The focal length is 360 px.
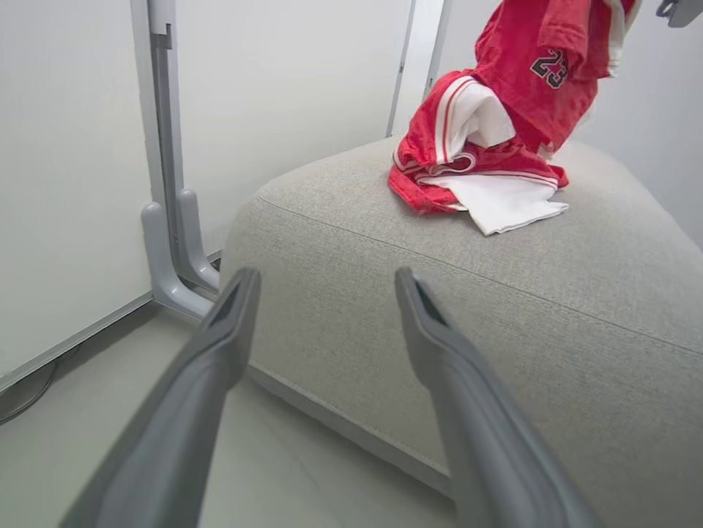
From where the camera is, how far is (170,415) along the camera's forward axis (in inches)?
2.46

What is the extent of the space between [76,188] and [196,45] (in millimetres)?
295

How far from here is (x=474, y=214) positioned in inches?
13.66

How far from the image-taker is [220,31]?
1.902 ft

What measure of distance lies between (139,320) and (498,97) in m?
0.710

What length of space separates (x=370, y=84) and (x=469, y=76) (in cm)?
91.8

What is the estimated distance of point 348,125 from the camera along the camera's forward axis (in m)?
1.155

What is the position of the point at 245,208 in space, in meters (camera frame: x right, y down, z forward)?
(-0.129, -0.067, 0.430)

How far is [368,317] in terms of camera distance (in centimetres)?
35.3

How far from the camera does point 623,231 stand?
377 millimetres

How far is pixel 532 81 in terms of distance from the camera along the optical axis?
1.213ft

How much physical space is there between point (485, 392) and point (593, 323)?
0.918 ft

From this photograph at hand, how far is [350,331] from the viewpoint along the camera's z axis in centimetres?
36.8

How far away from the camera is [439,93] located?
0.387 metres

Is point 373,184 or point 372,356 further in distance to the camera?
point 373,184

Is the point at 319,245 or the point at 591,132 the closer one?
the point at 319,245

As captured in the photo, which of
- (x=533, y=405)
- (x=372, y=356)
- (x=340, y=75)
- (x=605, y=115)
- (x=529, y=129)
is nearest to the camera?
(x=533, y=405)

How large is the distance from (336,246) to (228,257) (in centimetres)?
16.1

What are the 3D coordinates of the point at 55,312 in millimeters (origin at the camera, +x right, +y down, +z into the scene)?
(-419, 70, 482)

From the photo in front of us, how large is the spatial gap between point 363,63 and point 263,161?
53.4 centimetres

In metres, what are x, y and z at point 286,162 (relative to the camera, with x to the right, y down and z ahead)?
(-0.167, -0.262, 0.911)

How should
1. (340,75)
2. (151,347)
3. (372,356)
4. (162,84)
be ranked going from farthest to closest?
(340,75)
(151,347)
(162,84)
(372,356)

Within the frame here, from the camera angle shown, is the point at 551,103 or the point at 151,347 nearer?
the point at 551,103
